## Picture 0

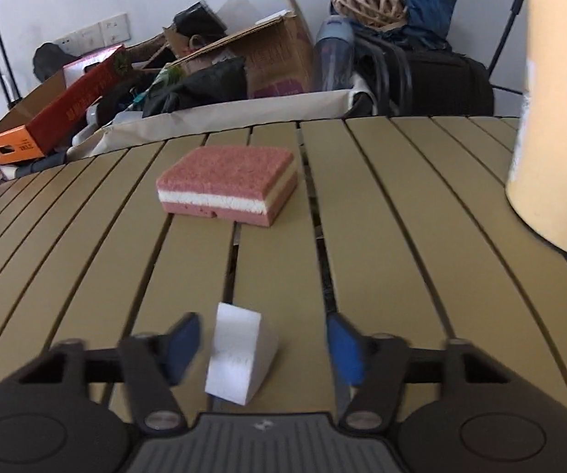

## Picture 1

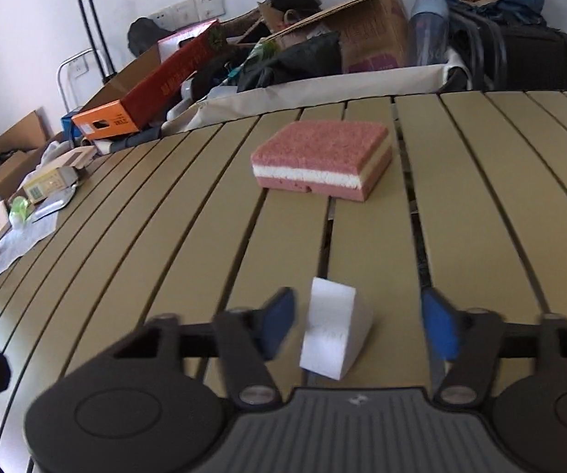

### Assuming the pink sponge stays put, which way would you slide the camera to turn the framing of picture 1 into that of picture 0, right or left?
Right

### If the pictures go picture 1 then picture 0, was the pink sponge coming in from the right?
Yes

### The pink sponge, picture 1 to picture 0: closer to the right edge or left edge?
Left edge

